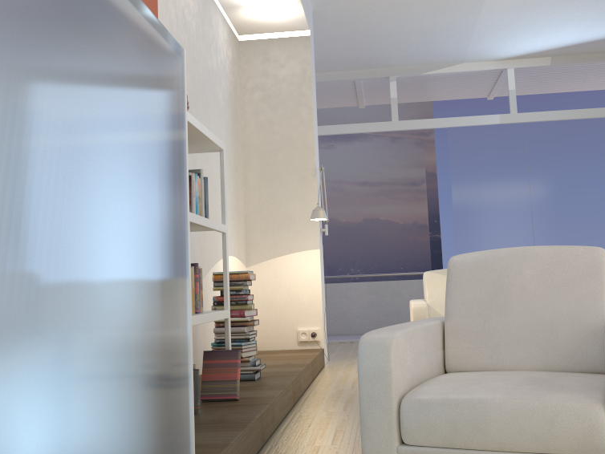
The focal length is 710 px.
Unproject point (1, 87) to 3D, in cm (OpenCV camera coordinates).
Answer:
(-52, -24, 123)

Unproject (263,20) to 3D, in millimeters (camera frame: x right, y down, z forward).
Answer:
(-364, -1936, 6619)

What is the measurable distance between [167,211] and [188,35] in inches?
128

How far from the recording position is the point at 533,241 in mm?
9030

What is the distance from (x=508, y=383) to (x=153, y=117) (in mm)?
1413

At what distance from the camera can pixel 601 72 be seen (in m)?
9.66

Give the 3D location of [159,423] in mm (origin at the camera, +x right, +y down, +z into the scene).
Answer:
(-393, 541, 1984)

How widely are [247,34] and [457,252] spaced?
402cm

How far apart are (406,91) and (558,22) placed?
8.90ft

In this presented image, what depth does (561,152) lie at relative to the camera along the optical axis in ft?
29.8

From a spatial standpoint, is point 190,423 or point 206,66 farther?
point 206,66

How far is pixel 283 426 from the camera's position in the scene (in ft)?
12.6

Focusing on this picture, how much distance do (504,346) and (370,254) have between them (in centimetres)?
1249

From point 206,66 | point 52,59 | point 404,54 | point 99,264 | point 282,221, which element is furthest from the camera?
point 404,54

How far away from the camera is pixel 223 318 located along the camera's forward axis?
377cm

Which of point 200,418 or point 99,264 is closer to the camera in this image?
point 99,264

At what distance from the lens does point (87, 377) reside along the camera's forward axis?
5.02ft

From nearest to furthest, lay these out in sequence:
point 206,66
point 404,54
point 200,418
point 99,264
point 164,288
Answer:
1. point 99,264
2. point 164,288
3. point 200,418
4. point 206,66
5. point 404,54

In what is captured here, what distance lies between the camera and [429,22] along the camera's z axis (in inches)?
305

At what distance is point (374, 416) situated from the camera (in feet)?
7.76

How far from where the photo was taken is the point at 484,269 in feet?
9.43

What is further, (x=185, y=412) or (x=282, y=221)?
(x=282, y=221)

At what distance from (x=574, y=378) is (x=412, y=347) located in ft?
1.80
